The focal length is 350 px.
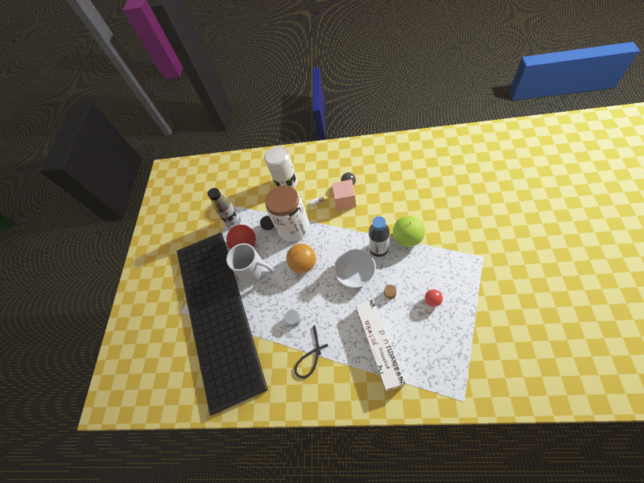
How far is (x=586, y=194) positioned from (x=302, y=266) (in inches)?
28.61

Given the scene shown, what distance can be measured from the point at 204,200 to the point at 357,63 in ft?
5.713

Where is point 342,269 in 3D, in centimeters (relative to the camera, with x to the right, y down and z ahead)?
(5.0, 6.8, 85.3)

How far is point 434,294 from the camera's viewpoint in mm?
759

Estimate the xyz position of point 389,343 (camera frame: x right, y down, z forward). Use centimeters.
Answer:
(14.1, 21.4, 72.9)

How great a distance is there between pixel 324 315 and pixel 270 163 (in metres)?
0.412

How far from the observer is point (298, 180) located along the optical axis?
3.342 ft

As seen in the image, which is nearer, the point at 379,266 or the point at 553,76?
the point at 379,266

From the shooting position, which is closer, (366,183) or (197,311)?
(197,311)

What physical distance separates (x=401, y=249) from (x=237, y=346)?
453 millimetres

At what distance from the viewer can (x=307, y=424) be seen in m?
0.711

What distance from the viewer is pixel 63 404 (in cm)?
150.0

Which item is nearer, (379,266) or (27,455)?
(379,266)

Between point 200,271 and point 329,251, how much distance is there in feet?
1.113

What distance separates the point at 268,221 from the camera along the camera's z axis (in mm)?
919

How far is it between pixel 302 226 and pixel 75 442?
4.574ft

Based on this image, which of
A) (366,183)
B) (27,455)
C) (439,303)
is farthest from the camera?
(27,455)

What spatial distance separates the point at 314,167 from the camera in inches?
40.67

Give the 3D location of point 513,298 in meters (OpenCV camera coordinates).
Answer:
(0.424, 0.126, 0.770)

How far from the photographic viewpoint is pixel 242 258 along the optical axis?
0.887 m

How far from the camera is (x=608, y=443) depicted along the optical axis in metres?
1.166

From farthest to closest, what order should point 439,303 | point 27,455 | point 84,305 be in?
point 84,305 > point 27,455 > point 439,303

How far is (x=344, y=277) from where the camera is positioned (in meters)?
0.844
